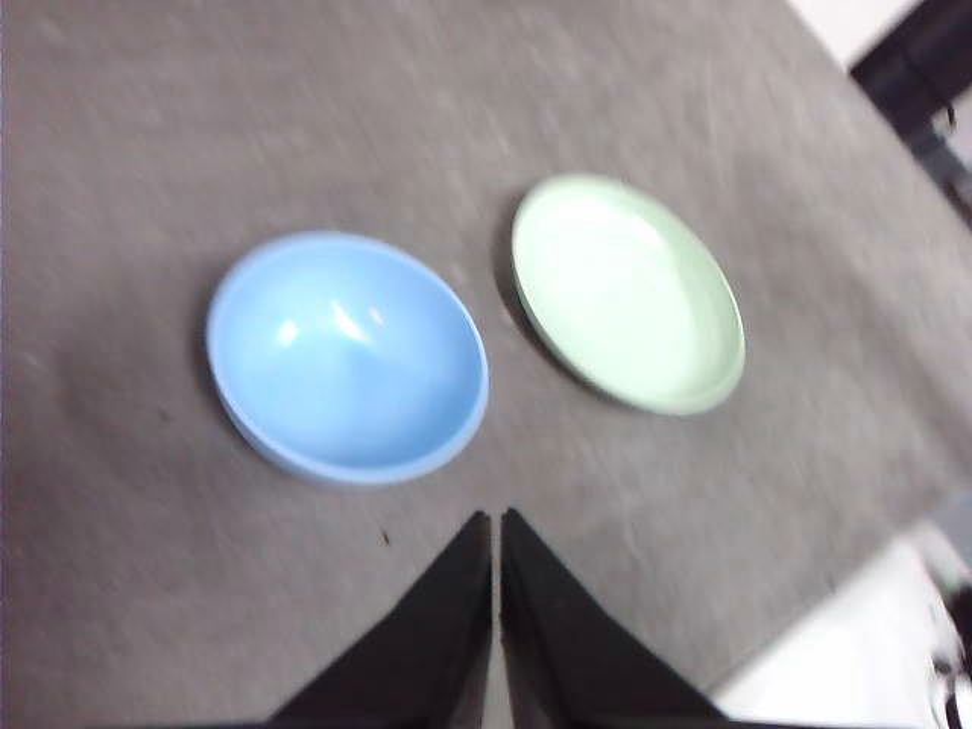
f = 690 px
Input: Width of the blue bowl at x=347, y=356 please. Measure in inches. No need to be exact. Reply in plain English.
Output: Probably around 5 inches.
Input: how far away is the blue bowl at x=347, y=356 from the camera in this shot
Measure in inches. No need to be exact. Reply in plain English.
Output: 15 inches or so.
